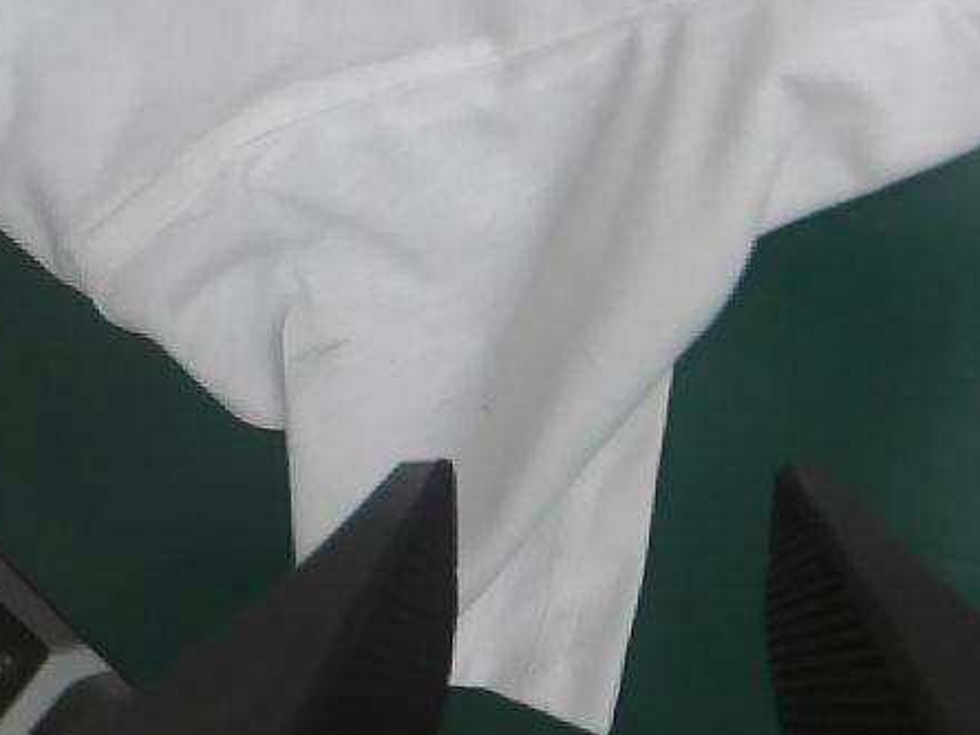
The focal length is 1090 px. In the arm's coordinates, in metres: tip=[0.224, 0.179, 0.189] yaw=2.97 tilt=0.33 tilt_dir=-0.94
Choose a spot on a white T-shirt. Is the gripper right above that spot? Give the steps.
White T-shirt: pixel (409, 98)
Going straight down, the gripper lands at: (726, 347)
Offset right in the image ≈ -0.069 m
Offset up in the image ≈ 0.050 m
Image right, in the arm's axes = (cos(yaw), sin(yaw)) = (cos(2.97), sin(2.97)) = (-0.985, 0.171)
Image up, in the arm's axes = (-sin(yaw), cos(yaw)) = (-0.171, -0.985)
Move = offset right × image right + offset up × image up = -0.069 × (-0.985, 0.171) + 0.050 × (-0.171, -0.985) = (0.059, -0.061) m
Target = tip + move = (0.224, 0.179) + (0.059, -0.061) = (0.283, 0.118) m
Length of the move = √(0.059² + (-0.061)²) = 0.085 m
Lined up (within 0.02 m)? 0.085 ≥ 0.02, so no
